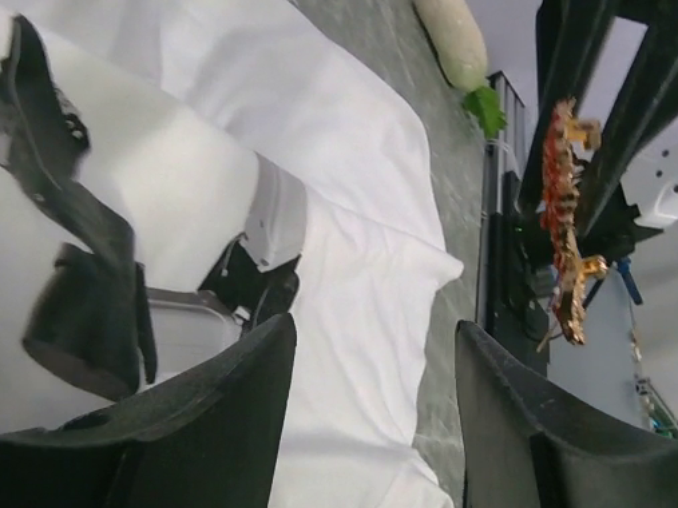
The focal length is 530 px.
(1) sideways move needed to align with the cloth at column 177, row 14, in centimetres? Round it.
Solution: 12 to the left
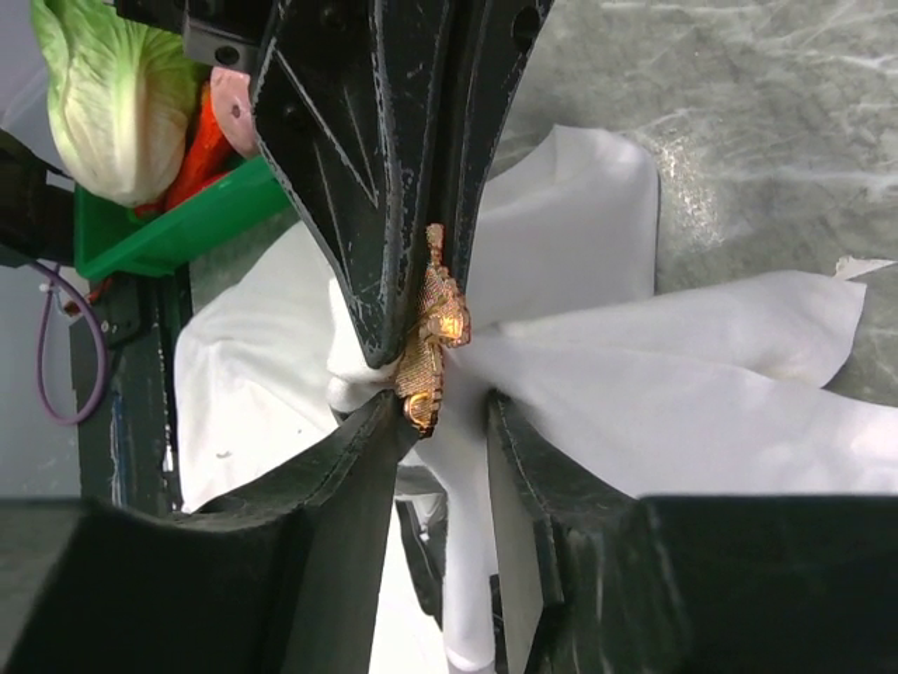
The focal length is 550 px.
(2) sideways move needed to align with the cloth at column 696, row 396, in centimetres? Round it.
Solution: 9 to the right
